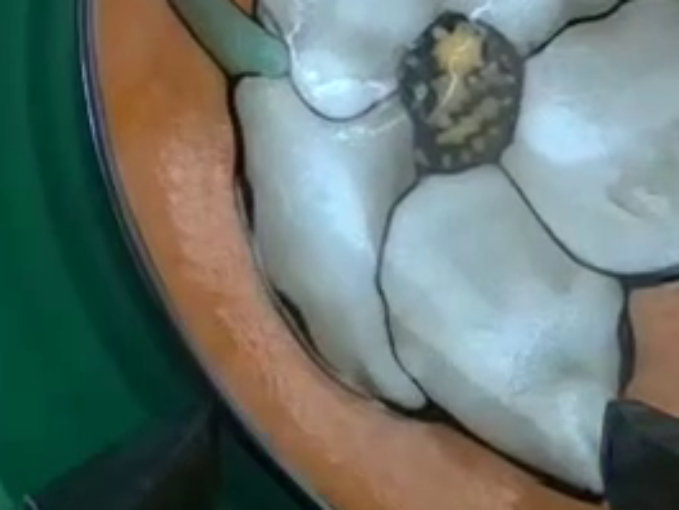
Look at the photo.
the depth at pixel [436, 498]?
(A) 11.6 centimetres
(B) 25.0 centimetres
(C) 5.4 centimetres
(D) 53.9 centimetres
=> A
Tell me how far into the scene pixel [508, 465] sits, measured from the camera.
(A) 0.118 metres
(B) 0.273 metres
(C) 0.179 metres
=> A
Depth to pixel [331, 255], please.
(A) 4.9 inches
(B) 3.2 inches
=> A
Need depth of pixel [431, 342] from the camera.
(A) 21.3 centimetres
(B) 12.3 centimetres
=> B
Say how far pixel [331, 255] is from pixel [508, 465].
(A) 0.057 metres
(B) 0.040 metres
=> B
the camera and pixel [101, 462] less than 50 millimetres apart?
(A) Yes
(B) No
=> B
